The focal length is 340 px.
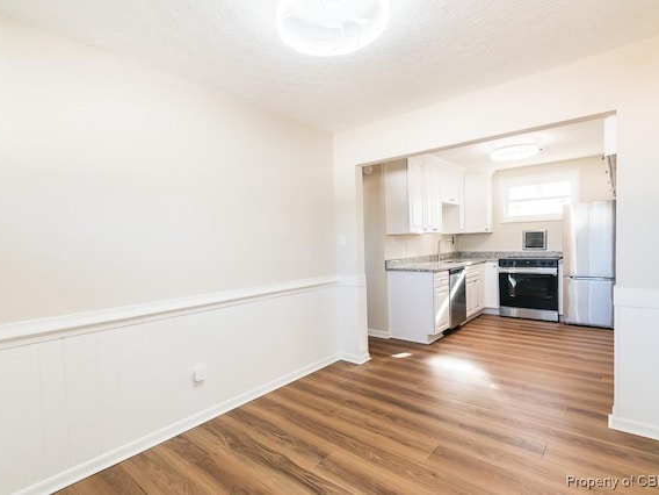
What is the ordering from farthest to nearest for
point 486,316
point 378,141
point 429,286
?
point 486,316 > point 429,286 > point 378,141

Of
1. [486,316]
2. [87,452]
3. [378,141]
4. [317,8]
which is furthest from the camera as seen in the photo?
[486,316]

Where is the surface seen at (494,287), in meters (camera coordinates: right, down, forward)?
(2.66, 0.65, 5.61)

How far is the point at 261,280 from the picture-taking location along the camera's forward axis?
286 cm

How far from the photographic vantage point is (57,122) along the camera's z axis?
5.82 ft

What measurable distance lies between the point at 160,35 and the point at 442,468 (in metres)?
2.81

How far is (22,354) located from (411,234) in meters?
4.05

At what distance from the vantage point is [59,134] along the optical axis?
5.84 ft

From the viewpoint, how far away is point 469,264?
5088mm

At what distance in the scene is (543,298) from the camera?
5.17m

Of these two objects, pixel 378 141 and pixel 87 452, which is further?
pixel 378 141

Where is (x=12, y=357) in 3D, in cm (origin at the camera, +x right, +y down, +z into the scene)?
(-155, 54, 161)

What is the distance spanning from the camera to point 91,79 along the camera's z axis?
74.9 inches

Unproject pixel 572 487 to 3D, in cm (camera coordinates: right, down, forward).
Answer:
(119, 117, 172)

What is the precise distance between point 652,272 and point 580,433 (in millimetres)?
1072

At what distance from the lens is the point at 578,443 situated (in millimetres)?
2081

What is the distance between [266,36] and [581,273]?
5091 mm

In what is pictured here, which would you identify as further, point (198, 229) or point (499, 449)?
point (198, 229)

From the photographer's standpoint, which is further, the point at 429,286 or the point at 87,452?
the point at 429,286

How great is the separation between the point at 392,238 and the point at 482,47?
2.80 metres

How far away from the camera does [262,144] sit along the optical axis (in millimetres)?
2890

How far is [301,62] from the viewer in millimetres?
2159

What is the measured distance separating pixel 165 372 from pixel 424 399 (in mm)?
1918
